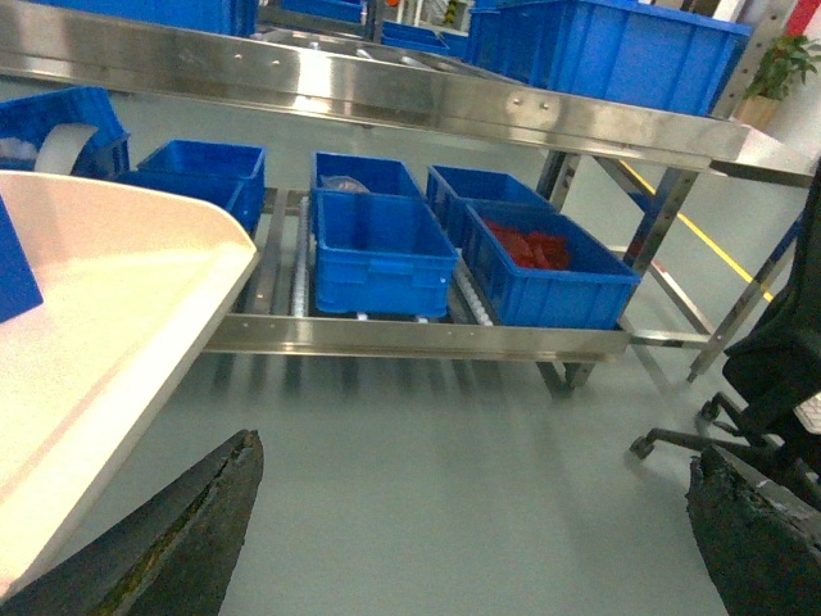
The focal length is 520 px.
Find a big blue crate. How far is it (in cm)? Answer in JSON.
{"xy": [585, 295], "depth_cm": 139.9}
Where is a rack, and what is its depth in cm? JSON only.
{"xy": [506, 108], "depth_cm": 96.3}
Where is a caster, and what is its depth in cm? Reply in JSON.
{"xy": [643, 448], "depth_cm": 151.4}
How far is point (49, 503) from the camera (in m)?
0.157
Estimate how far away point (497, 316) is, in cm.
143.8
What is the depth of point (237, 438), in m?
0.094
